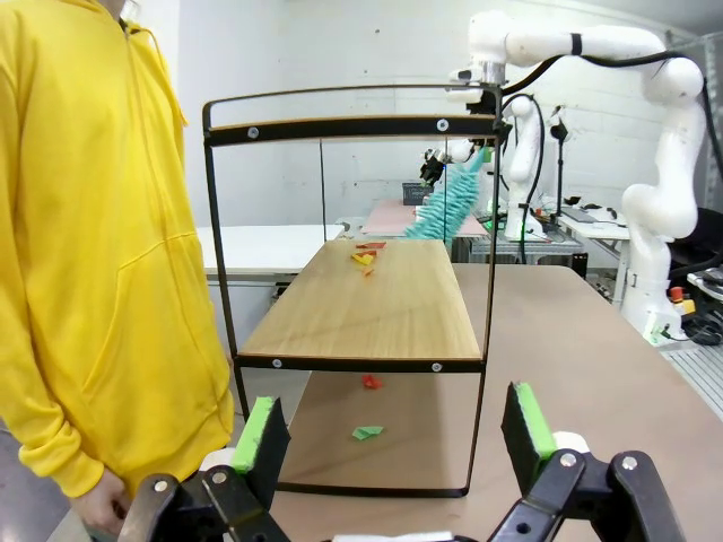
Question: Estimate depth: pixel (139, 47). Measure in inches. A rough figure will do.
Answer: 16 in

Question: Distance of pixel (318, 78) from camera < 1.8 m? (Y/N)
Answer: N

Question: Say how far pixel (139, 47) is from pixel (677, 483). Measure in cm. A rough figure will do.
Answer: 83 cm

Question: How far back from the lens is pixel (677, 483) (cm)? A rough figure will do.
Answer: 32 cm

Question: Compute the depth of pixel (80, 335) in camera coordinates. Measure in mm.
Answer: 345 mm

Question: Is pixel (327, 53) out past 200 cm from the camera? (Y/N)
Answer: Y

